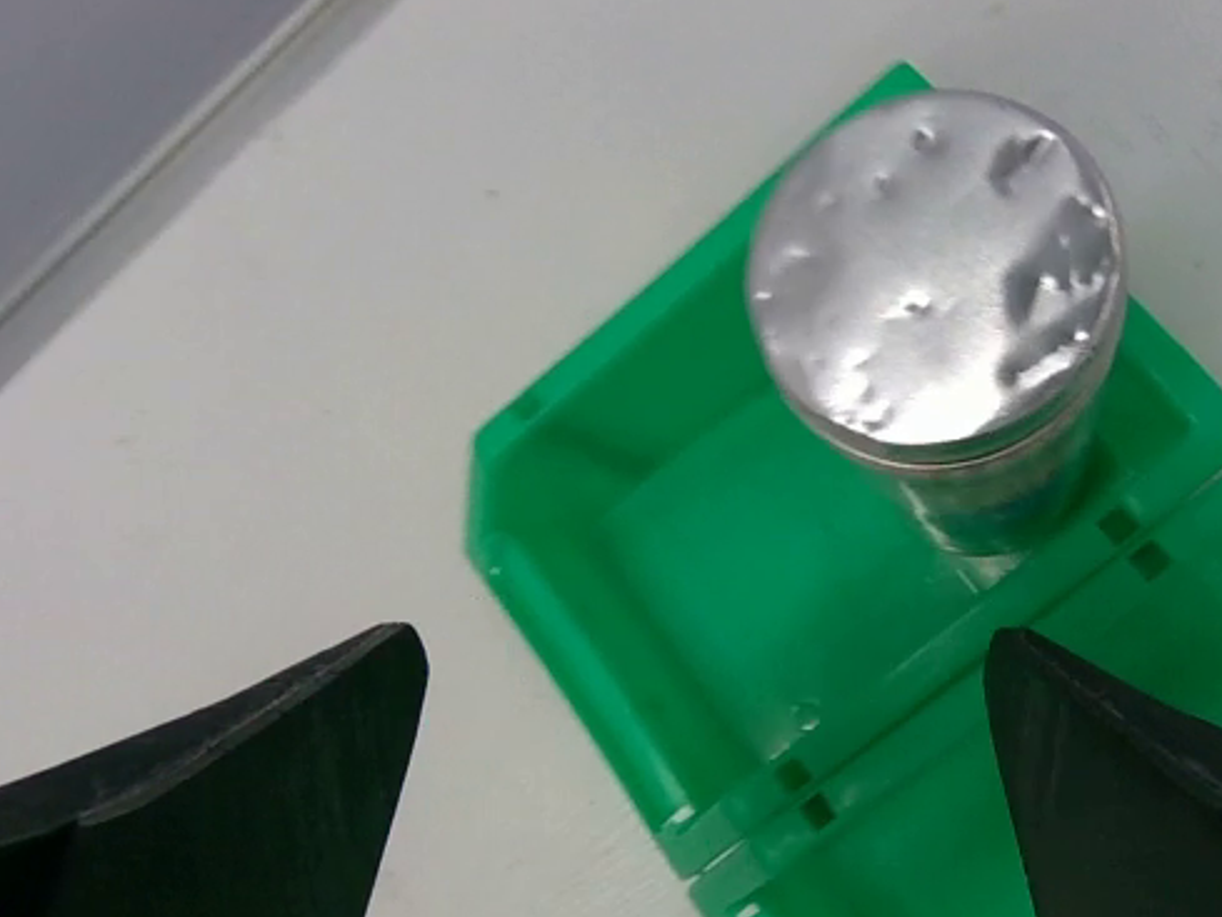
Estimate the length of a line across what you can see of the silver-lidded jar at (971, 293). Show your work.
Actual size ≈ 5.5 cm
Edges: (830, 440), (1096, 165)
Size in the image = √((1096 − 830)² + (440 − 165)²) = 383 px
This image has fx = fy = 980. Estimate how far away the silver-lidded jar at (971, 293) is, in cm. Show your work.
Depth = focal length × actual size / size in the image = 980 × 5.5 / 383 = 14.1 cm
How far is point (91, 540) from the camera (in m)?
0.374
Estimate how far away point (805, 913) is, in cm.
25.8
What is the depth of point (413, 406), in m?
0.341
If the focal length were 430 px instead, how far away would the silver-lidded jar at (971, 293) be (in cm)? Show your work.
Depth = focal length × actual size / size in the image = 430 × 5.5 / 383 = 6.2 cm
